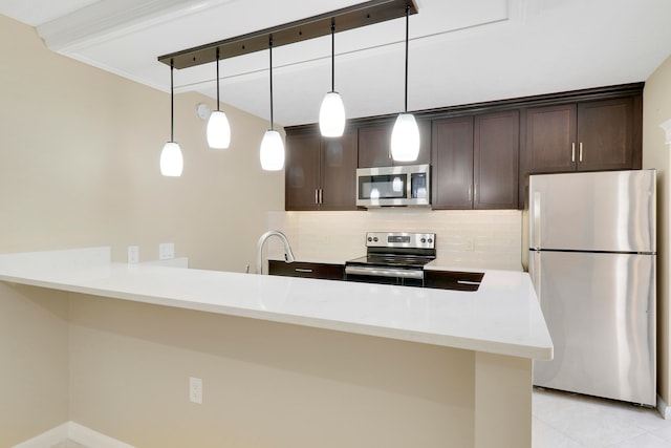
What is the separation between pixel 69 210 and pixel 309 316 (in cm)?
187

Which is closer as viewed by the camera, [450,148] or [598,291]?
[598,291]

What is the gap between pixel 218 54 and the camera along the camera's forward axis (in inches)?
84.3

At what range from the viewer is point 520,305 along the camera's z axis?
4.47 ft

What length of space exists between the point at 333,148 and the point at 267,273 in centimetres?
154

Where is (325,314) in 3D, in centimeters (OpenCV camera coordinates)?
(-3, 29, 122)

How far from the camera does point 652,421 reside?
2.53 metres

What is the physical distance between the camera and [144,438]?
2062mm

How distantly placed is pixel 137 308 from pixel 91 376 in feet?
2.00

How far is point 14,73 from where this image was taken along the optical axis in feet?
6.61

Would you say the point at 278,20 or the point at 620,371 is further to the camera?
the point at 620,371

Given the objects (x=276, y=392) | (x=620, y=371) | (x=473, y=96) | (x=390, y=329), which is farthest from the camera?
(x=473, y=96)

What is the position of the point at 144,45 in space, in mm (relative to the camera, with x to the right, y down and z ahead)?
(-1084, -1009, 2141)

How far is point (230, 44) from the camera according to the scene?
2.03m

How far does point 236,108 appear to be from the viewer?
11.5 feet

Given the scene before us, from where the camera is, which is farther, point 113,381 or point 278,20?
point 113,381

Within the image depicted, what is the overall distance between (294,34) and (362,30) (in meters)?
0.36

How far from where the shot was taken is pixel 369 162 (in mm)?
3963

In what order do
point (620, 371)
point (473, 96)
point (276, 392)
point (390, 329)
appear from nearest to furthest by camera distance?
1. point (390, 329)
2. point (276, 392)
3. point (620, 371)
4. point (473, 96)

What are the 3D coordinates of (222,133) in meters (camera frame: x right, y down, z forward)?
(-0.56, -0.45, 1.89)

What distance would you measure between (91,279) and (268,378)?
0.97 m

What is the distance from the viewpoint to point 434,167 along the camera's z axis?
3684 mm

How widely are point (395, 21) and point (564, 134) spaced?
2.09m
